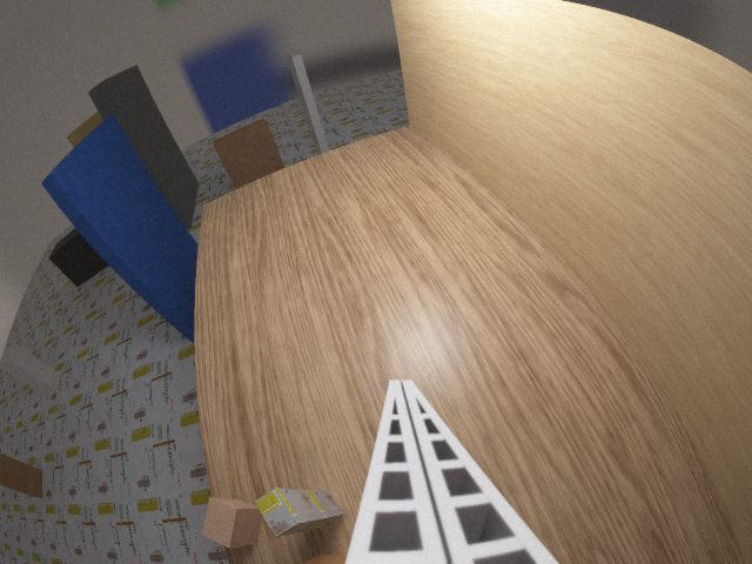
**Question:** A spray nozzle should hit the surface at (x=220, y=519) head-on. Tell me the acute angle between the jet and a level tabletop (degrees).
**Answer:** approx. 90 deg

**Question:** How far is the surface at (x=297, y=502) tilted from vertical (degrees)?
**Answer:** approx. 0 deg

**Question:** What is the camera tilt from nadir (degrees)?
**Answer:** approx. 39 deg

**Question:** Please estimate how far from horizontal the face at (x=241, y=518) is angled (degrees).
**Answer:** approx. 89 deg

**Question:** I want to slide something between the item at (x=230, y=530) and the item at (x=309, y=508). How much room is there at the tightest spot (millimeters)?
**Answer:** approx. 87 millimetres

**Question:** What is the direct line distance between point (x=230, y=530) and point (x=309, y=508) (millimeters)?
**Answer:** approx. 152 millimetres

